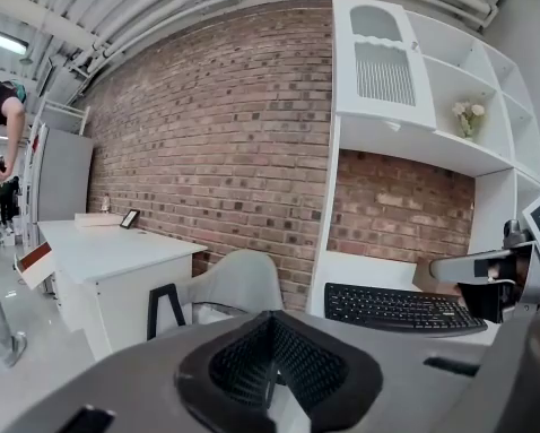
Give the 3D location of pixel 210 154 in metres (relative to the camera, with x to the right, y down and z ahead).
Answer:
(-0.320, -0.341, 0.877)

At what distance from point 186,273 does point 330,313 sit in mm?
668

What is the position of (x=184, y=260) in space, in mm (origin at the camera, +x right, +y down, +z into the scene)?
(-389, 198, 713)

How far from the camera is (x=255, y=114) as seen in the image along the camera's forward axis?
0.81 m

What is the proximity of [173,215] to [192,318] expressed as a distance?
2.033ft

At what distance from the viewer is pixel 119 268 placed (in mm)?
421

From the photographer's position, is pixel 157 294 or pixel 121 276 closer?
pixel 121 276

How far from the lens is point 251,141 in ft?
2.69

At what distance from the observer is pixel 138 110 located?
106.4cm

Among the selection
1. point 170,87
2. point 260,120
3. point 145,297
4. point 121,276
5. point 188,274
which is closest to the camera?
point 121,276

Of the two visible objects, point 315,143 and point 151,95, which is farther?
point 151,95

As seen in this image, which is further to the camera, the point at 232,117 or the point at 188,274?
the point at 232,117

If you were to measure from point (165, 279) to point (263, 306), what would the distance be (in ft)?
1.36

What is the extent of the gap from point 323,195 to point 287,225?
0.21 meters

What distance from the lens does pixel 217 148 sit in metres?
0.87

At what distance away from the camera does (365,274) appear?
61.1 cm

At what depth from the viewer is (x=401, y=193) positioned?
64.7cm

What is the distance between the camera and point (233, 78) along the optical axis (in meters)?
0.85

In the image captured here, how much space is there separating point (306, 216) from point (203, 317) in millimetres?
811

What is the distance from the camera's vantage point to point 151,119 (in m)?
1.01

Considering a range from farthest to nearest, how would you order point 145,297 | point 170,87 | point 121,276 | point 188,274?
point 170,87 → point 188,274 → point 145,297 → point 121,276

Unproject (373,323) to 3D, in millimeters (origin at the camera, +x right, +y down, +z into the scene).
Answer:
(206, 210, 271)

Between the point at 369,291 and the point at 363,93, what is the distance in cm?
53.8
